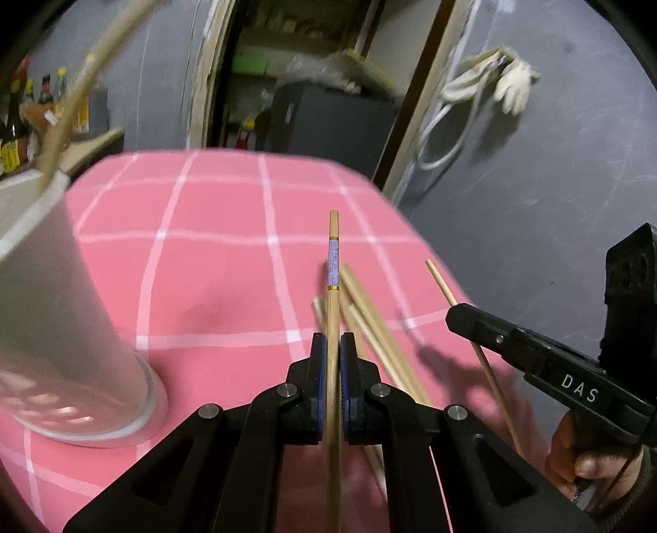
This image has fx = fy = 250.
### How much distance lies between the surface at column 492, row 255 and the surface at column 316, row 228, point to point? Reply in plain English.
approx 646 mm

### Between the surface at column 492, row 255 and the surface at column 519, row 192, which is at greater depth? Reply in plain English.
The surface at column 492, row 255 lies farther out.

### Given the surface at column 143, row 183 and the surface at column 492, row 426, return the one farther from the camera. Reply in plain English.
The surface at column 143, row 183, it's more distant.

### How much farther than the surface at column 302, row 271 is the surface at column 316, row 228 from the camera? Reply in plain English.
Approximately 46 mm.

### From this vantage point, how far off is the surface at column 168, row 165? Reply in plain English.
That's 271 mm.

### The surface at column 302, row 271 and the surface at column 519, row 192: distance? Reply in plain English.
roughly 696 mm

